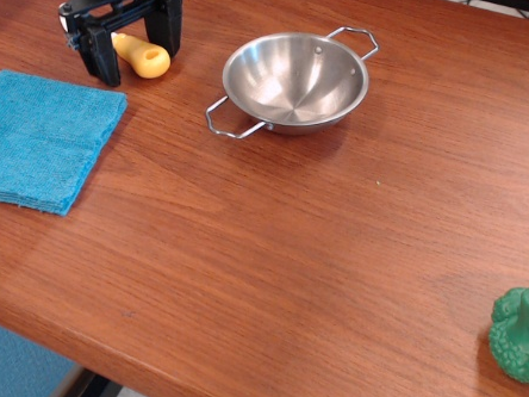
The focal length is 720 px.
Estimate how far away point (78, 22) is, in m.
0.483
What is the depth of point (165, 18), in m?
0.528
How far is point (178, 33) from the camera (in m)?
0.538
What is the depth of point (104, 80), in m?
0.508
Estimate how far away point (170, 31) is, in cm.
53.1
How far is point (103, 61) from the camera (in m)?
0.495
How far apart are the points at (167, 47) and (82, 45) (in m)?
0.076
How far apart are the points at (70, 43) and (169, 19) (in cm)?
7.7
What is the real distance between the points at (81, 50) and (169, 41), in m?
0.067
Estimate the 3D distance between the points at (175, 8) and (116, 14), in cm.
4.6
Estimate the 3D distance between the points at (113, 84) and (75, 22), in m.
0.055
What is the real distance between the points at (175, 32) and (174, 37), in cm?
0.4
